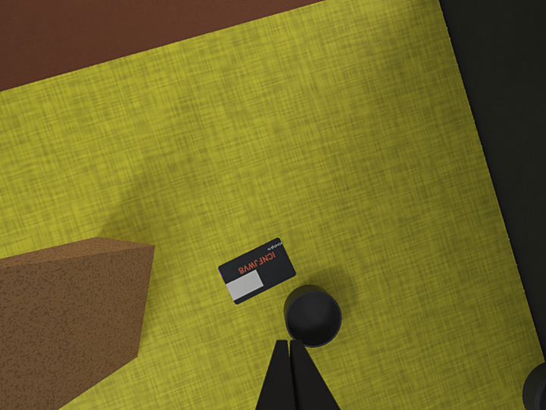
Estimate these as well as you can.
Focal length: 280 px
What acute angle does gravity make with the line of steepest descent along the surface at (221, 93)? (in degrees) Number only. 90
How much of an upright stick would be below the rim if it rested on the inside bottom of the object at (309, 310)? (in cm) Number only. 2.3
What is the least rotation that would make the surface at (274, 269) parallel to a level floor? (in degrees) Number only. 0
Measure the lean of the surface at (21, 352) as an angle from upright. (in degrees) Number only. 19
